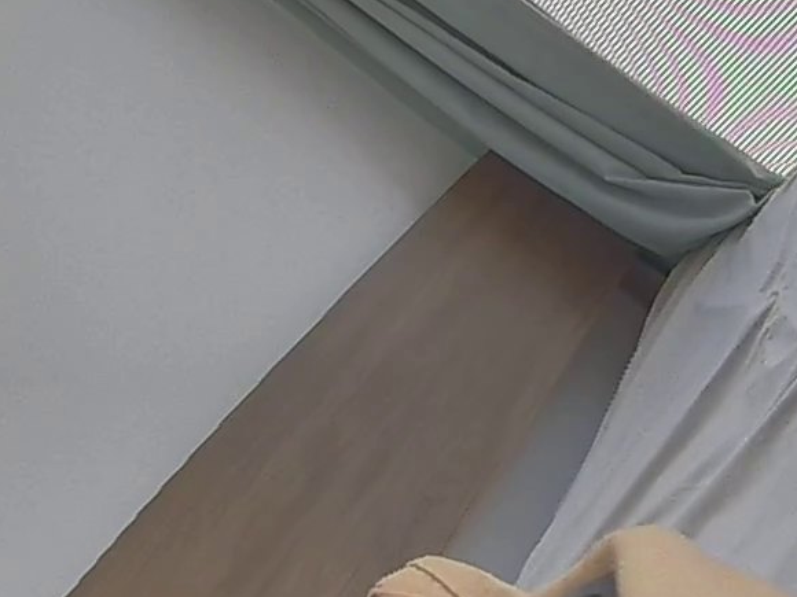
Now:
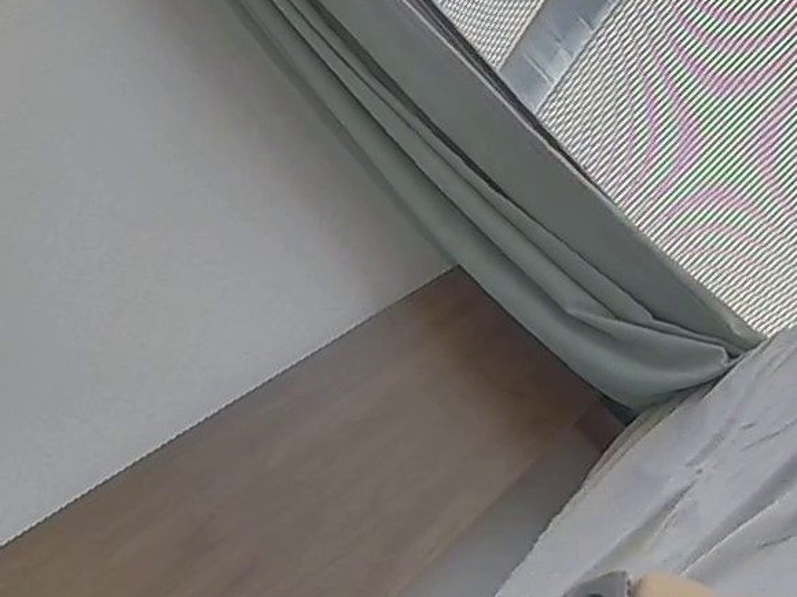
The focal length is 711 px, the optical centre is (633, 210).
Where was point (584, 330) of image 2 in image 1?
[621, 192]
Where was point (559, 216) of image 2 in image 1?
[582, 92]
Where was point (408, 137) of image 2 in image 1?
[423, 41]
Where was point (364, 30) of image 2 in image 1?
out of view
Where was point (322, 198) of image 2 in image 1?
[343, 113]
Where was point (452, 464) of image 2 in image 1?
[525, 333]
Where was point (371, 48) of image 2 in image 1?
out of view
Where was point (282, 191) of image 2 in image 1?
[305, 113]
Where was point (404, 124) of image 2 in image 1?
[417, 28]
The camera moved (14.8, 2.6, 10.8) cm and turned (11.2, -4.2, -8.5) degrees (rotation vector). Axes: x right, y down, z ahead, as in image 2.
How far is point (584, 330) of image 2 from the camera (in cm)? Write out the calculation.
In image 1: (621, 192)
Lens distortion: small
With the camera's turn undone = (621, 192) rotated by (-11.2, 4.2, 8.5) degrees = (666, 334)
Shift in x = 666 - 584 = 82 px
Pixels from centre = 666 - 633 = 33 px
Depth = (focal length * move right - pixels from centre * move ahead) / shift = (711 * 14.8 - 33 * 10.8) / 82 = (10522.8 - 356.4) / 82 = 10166.4 / 82 = 124.0 cm
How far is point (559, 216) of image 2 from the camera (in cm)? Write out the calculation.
In image 1: (582, 92)
Lens distortion: small
With the camera's turn undone = (582, 92) rotated by (-11.2, 4.2, 8.5) degrees = (642, 229)
Shift in x = 642 - 559 = 83 px
Pixels from centre = 642 - 633 = 9 px
Depth = (focal length * move right - pixels from centre * move ahead) / shift = (711 * 14.8 - 9 * 10.8) / 83 = (10522.8 - 97.2) / 83 = 10425.6 / 83 = 125.6 cm
